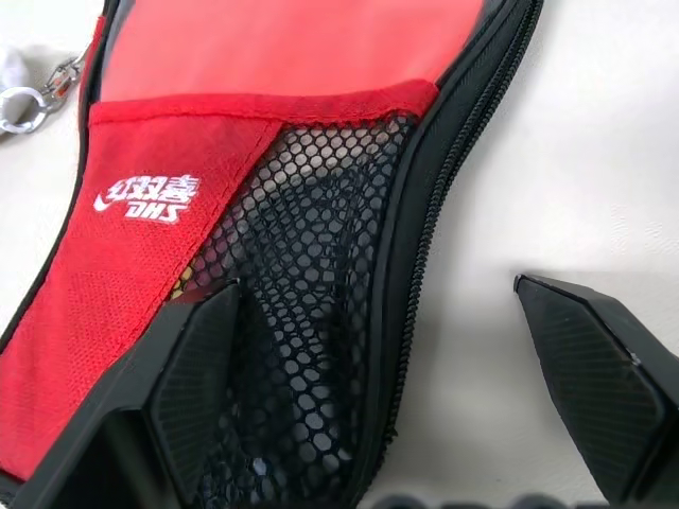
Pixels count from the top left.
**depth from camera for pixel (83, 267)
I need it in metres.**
I'd say 0.121 m.

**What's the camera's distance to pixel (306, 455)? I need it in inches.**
Estimated at 3.4 in.

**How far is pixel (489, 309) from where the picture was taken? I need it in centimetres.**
10.3 cm from the camera.

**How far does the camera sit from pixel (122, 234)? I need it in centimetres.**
Around 12.0 cm.

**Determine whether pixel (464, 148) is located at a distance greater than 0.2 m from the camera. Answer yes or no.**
No.

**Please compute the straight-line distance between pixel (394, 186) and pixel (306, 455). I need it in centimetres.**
Roughly 6.3 cm in a straight line.

